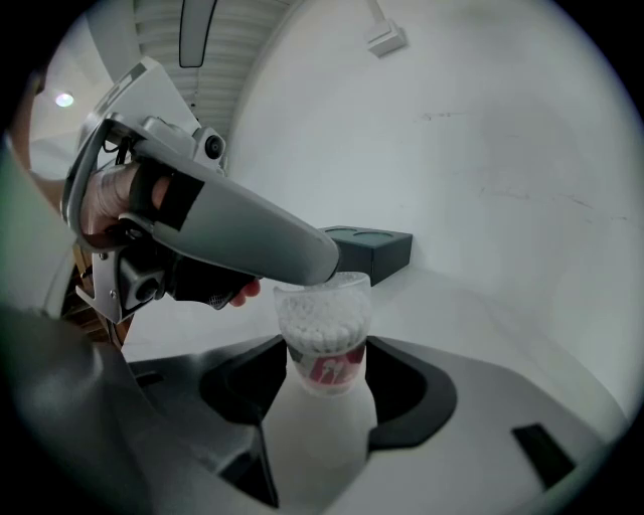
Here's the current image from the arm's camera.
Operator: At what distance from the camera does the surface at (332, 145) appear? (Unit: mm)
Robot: 409
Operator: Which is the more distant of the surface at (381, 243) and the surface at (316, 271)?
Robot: surface at (381, 243)
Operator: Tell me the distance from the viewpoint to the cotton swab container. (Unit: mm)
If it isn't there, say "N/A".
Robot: 72
